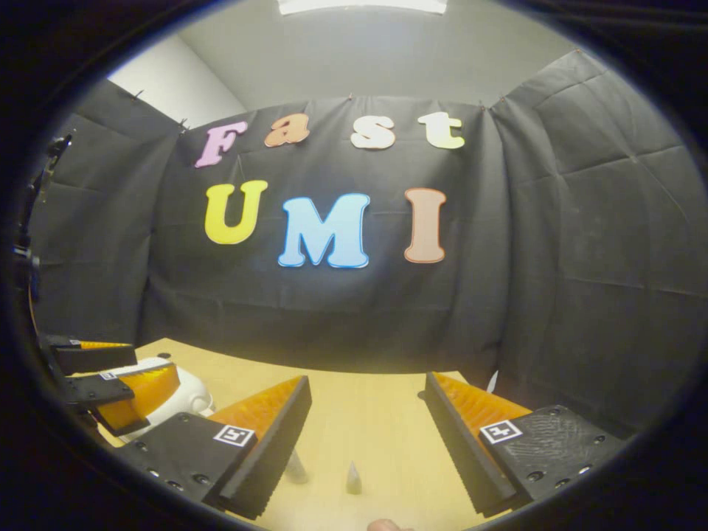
How far back from the lens is the surface at (x=237, y=237), in millimetres? Reply in plain English. -> The surface at (x=237, y=237) is at a depth of 877 millimeters.
Which is nearest the camera out of the surface at (x=357, y=392) and the surface at (x=336, y=355)? Reply in plain English. -> Checking the surface at (x=357, y=392) against the surface at (x=336, y=355), the one with less depth is the surface at (x=357, y=392).
How long would a straight line from the surface at (x=214, y=393) to the surface at (x=308, y=239) be, in millimetres? Reply in plain English. -> The surface at (x=214, y=393) and the surface at (x=308, y=239) are 661 millimeters apart.
Is the camera more than 500 millimeters away from the surface at (x=308, y=239)? Yes or no? -> yes
Find the depth of the surface at (x=531, y=141). (in millimetres) Reply in plain English. -> The surface at (x=531, y=141) has a depth from the camera of 559 millimeters.
